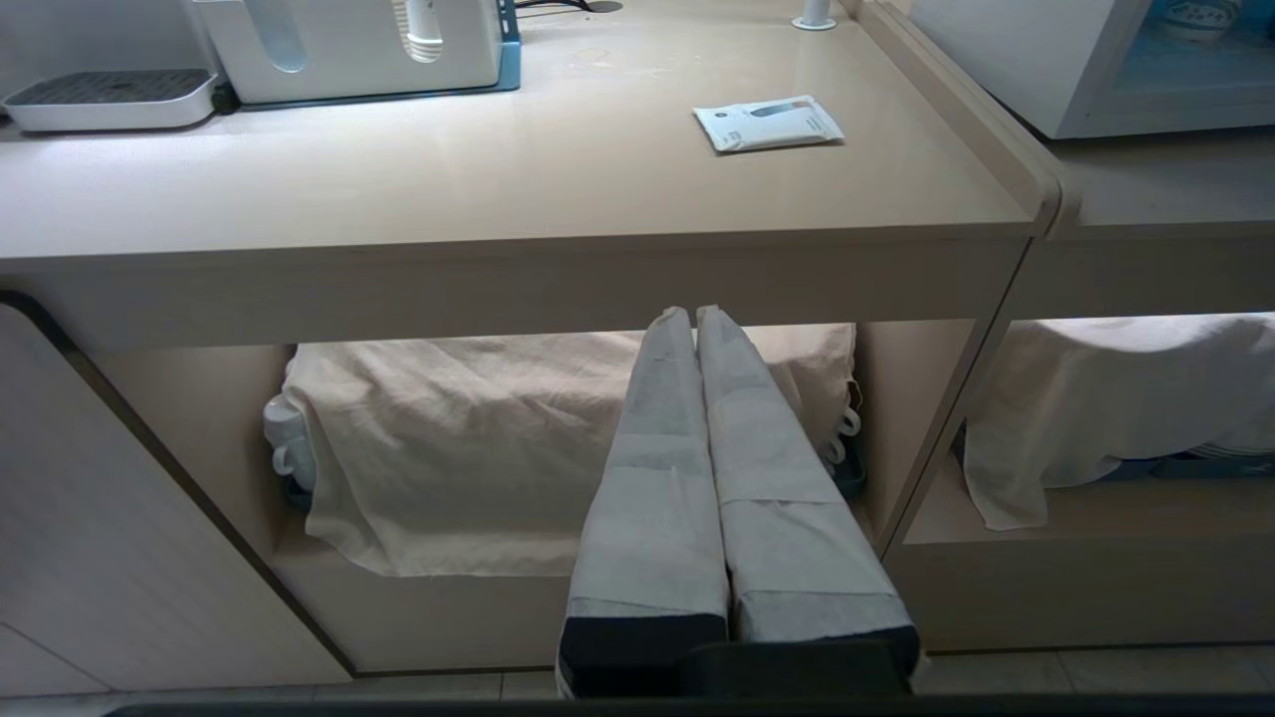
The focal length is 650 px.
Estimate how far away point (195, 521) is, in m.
0.756
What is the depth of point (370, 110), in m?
0.692
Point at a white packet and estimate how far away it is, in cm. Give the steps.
Position in the image: (781, 122)
Endpoints: (705, 131), (830, 117)
Apparent size = √((830 - 705)² + (131 - 117)²) = 126 px
Physical size ≈ 12.3 cm
Depth = focal length × physical size / apparent size = 650 × 12.3 / 126 = 63.5 cm
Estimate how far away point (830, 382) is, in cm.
81.8
